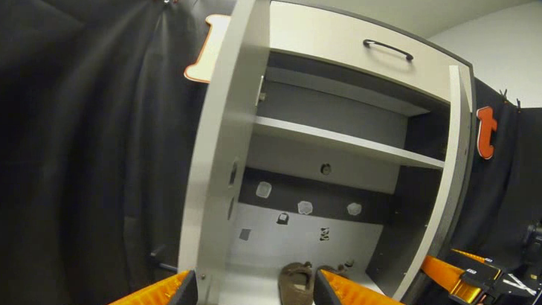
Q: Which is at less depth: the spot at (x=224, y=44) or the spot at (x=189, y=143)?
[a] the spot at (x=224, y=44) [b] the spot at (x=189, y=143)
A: [a] the spot at (x=224, y=44)
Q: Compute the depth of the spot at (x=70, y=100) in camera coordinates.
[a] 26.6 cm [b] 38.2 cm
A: [b] 38.2 cm
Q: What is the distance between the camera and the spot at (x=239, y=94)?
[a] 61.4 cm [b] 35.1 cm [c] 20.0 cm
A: [c] 20.0 cm
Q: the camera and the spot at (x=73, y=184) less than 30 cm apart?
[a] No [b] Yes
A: [a] No
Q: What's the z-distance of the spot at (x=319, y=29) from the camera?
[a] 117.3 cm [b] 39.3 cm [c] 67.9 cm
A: [b] 39.3 cm
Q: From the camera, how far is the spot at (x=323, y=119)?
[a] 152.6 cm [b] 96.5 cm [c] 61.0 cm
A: [c] 61.0 cm
